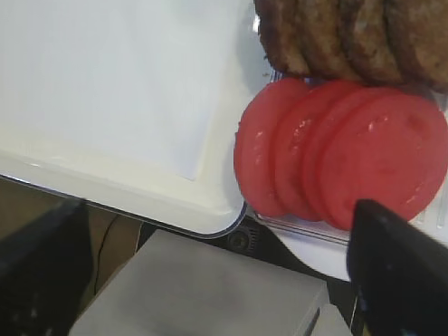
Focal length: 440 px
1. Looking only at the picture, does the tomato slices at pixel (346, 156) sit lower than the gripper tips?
Nope
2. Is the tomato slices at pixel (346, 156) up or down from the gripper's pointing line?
Down
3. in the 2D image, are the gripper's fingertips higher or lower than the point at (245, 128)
Lower
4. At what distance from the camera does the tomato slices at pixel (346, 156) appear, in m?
0.234 m
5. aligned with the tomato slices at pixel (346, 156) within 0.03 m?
Nope
